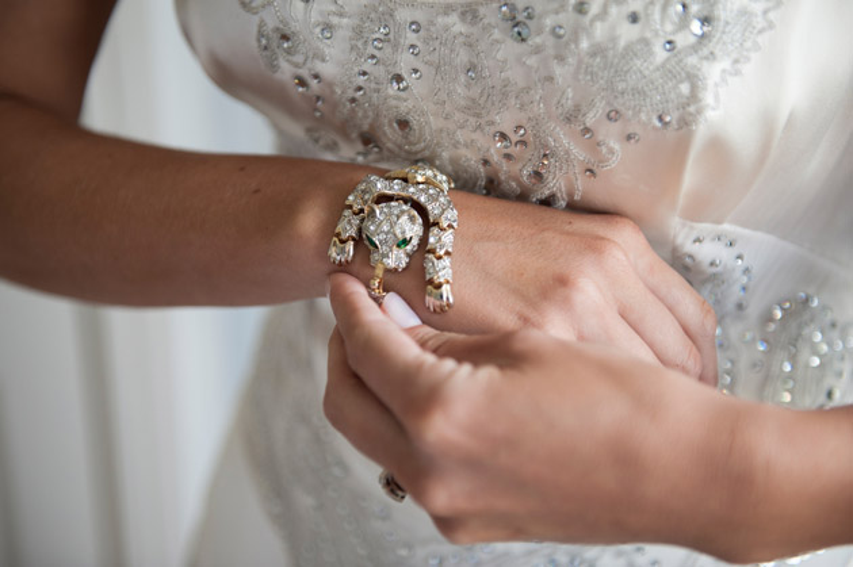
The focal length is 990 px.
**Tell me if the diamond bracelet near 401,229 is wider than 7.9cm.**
No.

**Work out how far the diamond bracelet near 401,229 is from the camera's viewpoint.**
It's about 36.6cm away.

